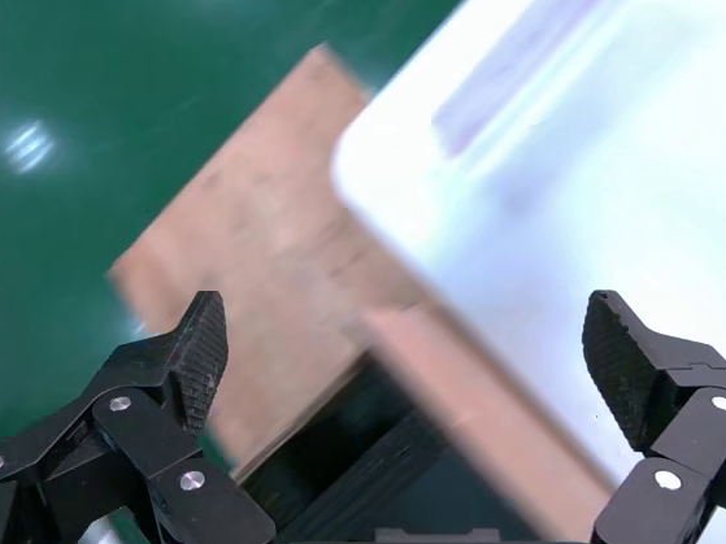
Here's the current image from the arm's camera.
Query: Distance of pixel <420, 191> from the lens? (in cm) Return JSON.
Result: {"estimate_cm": 44.6}
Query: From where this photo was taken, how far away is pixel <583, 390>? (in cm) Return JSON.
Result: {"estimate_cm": 40.6}
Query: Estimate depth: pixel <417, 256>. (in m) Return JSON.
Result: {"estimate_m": 0.446}
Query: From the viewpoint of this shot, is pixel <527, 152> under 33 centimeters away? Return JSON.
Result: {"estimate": false}
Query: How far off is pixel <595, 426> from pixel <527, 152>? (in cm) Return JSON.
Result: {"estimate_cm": 20.6}
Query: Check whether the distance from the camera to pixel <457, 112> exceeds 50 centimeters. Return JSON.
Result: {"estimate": false}
